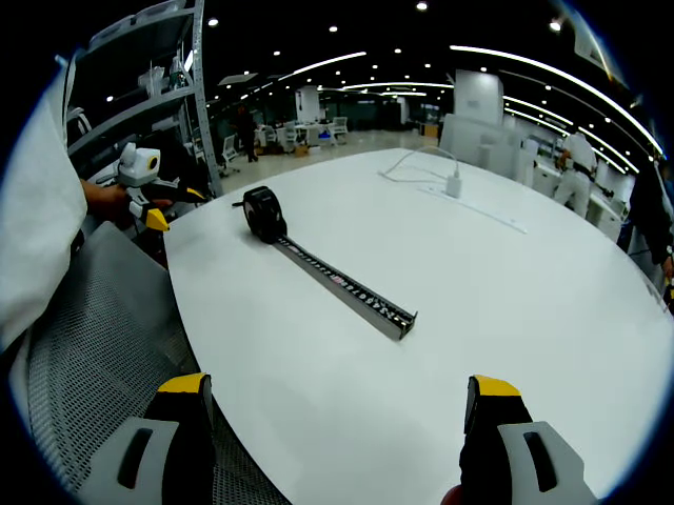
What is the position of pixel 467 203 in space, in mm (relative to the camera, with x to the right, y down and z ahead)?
(296, -147, 443)

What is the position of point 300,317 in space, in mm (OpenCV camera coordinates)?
(-41, 53, 229)

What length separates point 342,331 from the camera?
21.4 cm

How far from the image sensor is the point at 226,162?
3.488m

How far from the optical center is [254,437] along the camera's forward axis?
0.131 metres

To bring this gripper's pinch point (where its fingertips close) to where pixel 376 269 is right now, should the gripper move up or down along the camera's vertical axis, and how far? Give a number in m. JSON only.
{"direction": "up", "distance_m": 0.058}

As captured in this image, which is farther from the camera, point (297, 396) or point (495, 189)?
point (495, 189)

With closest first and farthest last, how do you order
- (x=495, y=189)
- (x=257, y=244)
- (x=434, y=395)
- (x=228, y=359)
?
(x=434, y=395), (x=228, y=359), (x=257, y=244), (x=495, y=189)

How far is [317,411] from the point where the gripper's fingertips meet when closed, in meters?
0.066

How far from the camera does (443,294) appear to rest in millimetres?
245

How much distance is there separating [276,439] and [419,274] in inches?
9.56

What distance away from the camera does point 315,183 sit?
1.758 ft

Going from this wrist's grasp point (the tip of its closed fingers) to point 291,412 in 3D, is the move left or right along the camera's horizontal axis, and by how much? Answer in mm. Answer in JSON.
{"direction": "left", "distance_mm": 43}

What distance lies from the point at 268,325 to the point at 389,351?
4.93 inches

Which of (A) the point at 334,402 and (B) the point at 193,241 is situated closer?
(A) the point at 334,402

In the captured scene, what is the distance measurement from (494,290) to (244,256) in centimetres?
36.1

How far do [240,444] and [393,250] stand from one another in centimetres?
29.8

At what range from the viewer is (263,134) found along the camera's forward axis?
398.2cm

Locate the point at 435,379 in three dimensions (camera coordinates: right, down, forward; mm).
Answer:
(86, 100, 168)

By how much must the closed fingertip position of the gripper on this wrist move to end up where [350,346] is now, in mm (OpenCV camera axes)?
(6, 13, 75)

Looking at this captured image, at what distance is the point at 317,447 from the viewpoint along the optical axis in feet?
0.421

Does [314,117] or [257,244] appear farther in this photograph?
[314,117]

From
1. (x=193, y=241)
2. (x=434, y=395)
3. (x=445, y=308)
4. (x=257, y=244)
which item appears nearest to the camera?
(x=434, y=395)

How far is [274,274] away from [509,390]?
0.904 feet

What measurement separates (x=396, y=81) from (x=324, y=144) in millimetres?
2805

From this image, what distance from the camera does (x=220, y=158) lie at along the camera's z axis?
136.18 inches

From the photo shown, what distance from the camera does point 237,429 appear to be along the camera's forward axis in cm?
13.4
